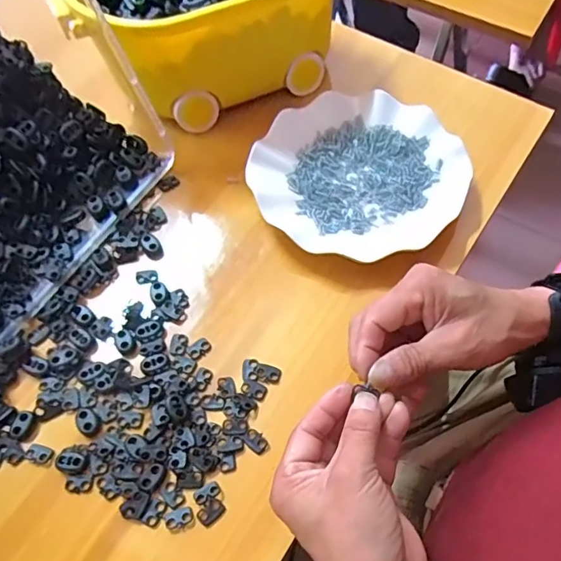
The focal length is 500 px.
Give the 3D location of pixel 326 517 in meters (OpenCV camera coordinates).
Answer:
(0.024, 0.128, 0.250)

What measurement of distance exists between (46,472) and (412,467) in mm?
266

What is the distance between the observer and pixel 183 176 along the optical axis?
51.2 cm

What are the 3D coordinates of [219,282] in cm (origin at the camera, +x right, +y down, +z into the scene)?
(-4.7, 0.7, 44.2)

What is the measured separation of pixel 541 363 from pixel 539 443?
74 mm

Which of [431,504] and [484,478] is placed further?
[431,504]

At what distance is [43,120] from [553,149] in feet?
3.590

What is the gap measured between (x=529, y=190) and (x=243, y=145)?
911 millimetres

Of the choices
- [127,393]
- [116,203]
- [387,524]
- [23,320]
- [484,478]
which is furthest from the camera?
[116,203]

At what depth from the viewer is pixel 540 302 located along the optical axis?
1.041 ft

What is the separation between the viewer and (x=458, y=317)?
30.7 cm

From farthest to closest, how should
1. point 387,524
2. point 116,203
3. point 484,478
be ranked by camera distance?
point 116,203
point 484,478
point 387,524

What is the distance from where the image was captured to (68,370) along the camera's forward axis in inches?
15.75

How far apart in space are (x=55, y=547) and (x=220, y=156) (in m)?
0.362

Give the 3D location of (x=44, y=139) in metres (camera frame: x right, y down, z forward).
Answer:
(-0.190, -0.107, 0.486)

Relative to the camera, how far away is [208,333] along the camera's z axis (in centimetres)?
41.0

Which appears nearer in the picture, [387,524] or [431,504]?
[387,524]

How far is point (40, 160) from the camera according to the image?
0.482 meters

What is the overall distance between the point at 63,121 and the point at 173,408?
27.4 centimetres

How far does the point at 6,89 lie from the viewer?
48.5cm

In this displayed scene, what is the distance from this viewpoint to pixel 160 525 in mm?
328

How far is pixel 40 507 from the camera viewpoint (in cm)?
34.5

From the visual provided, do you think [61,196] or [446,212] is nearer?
[446,212]
